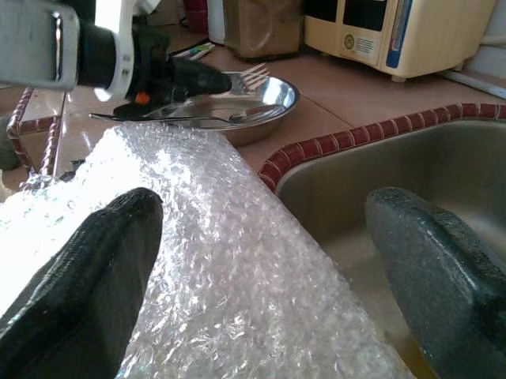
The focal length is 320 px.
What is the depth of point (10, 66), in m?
0.200
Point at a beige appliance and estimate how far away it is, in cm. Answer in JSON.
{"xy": [408, 39], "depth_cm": 34.9}
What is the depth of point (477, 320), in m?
0.057
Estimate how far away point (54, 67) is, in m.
0.215
